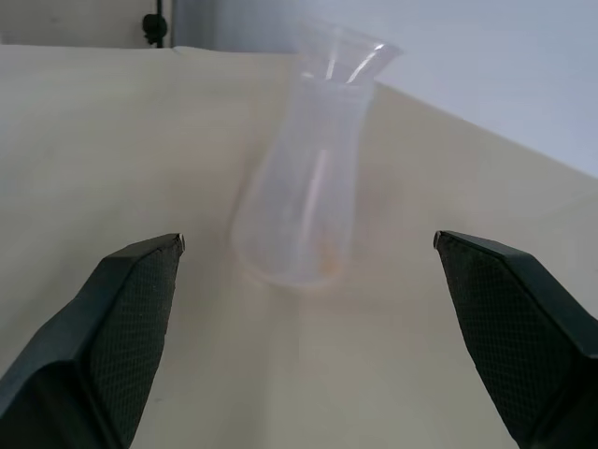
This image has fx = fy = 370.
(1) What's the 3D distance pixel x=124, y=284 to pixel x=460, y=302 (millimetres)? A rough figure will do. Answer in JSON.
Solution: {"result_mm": 75}
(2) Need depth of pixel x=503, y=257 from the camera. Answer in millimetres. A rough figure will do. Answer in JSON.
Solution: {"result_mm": 74}
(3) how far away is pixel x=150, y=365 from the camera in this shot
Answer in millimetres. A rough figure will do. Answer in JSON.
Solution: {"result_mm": 78}
